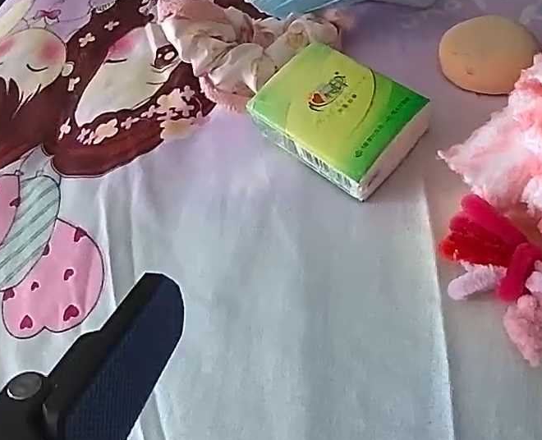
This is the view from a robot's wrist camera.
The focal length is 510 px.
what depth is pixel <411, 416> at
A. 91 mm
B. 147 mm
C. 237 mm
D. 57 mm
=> B. 147 mm
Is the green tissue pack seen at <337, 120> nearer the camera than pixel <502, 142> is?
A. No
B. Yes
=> A. No
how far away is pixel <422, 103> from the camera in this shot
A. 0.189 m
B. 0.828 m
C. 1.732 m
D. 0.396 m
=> A. 0.189 m
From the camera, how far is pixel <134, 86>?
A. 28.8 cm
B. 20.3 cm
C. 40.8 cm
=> A. 28.8 cm
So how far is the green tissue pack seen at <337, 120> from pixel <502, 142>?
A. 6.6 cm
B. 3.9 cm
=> A. 6.6 cm
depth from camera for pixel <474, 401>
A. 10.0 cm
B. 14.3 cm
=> B. 14.3 cm
